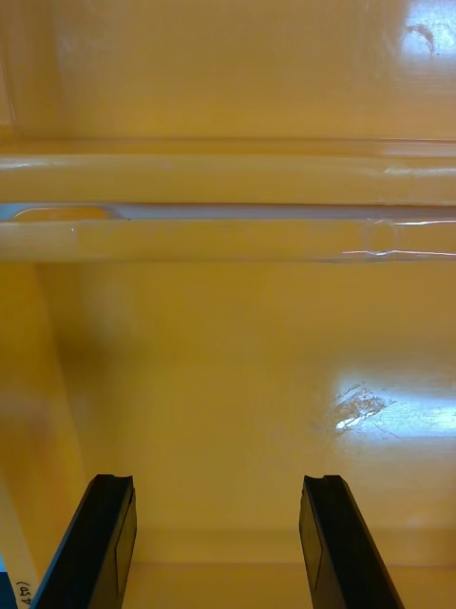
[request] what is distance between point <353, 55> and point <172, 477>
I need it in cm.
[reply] 26.4 centimetres
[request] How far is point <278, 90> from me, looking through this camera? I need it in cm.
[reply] 16.6 centimetres
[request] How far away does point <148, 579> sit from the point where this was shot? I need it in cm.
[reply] 28.2 centimetres
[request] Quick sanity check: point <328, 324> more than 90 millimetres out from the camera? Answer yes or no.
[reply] yes
